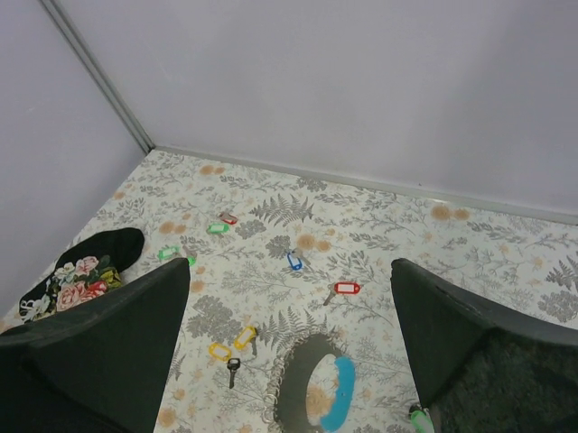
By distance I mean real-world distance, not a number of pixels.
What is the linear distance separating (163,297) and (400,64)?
23.55 inches

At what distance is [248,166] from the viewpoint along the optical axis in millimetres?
954

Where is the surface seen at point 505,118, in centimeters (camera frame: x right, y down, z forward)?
(36.1, -17.3, 59.2)

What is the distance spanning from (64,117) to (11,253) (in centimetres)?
35.7

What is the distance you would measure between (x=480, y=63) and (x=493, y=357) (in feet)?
1.95

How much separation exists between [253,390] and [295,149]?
53.7 centimetres

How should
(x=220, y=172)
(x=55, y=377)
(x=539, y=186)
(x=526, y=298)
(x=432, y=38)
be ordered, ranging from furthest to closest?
(x=220, y=172), (x=539, y=186), (x=526, y=298), (x=432, y=38), (x=55, y=377)

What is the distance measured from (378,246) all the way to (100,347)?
0.68 m

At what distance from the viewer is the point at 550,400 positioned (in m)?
0.06

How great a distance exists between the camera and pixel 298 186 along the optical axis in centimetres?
87.3

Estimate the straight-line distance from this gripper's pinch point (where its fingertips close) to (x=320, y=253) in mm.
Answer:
600

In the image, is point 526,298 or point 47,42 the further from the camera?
point 47,42

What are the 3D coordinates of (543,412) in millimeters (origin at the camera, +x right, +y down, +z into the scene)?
(45, 34, 62)

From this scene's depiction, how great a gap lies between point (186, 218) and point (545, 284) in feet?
2.51

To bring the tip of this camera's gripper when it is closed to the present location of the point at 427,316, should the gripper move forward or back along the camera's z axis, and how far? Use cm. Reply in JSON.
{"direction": "back", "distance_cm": 3.9}

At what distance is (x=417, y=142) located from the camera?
70.4 cm

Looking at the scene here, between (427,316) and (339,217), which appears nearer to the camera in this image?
(427,316)

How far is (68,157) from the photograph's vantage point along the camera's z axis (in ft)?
3.01

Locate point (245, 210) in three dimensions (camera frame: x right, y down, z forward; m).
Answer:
(-0.114, -0.024, 0.859)

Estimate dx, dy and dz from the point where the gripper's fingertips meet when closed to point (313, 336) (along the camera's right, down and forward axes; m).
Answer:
(0.040, 0.192, 0.489)

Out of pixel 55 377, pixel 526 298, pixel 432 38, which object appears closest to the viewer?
pixel 55 377

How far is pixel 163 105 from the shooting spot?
3.066 ft

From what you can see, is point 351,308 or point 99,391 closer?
point 99,391

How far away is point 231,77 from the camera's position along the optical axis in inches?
30.08

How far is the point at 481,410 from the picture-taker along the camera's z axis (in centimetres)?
7.8

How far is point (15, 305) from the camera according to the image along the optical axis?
0.82 m

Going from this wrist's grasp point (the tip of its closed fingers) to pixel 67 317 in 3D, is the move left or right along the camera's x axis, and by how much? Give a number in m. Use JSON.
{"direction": "left", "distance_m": 0.051}
